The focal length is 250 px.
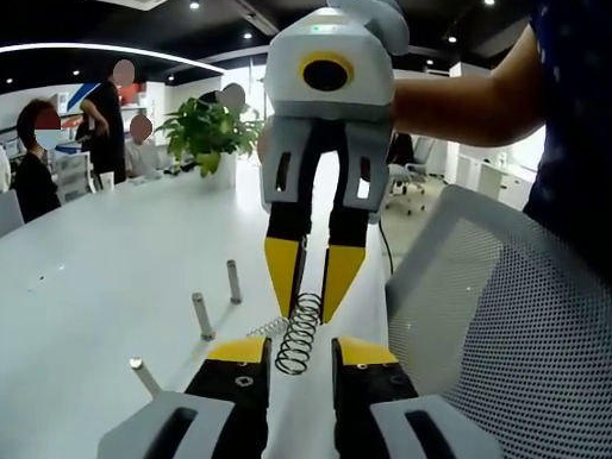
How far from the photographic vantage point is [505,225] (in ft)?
0.622

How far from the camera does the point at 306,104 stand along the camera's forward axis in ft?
0.454

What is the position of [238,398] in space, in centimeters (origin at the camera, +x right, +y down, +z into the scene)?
(-2.1, 5.2, 6.3)

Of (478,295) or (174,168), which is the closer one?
(478,295)

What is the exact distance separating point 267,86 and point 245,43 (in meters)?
5.379

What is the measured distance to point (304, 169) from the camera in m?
0.152

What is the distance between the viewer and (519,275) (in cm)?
15.6

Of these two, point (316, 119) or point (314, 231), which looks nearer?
point (316, 119)

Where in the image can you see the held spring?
[300, 334]

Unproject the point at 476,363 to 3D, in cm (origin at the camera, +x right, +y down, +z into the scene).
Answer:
(15.2, 12.2, 16.3)

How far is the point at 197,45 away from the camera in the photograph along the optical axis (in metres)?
3.715

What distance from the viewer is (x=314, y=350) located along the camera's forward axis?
240mm

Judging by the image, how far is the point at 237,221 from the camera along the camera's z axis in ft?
1.860

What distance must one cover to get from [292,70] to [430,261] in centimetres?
26.7

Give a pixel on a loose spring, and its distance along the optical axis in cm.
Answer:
[268, 327], 26.9 cm

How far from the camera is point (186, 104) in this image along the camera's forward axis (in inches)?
28.13

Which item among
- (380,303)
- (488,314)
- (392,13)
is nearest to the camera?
(392,13)

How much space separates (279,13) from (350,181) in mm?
4522

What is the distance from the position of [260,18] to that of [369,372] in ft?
14.986
